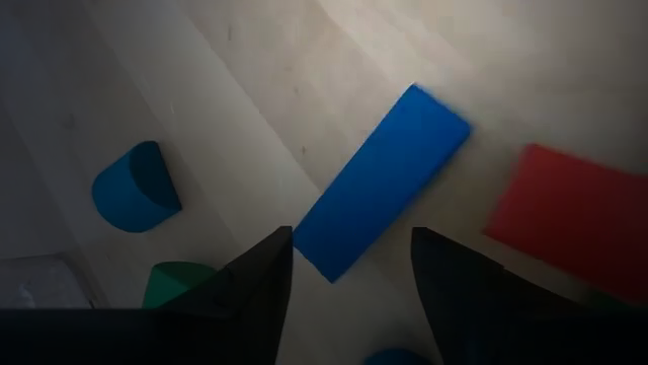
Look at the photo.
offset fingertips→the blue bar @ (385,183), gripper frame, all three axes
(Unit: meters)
right by 0.009, up by 0.019, forward by 0.006

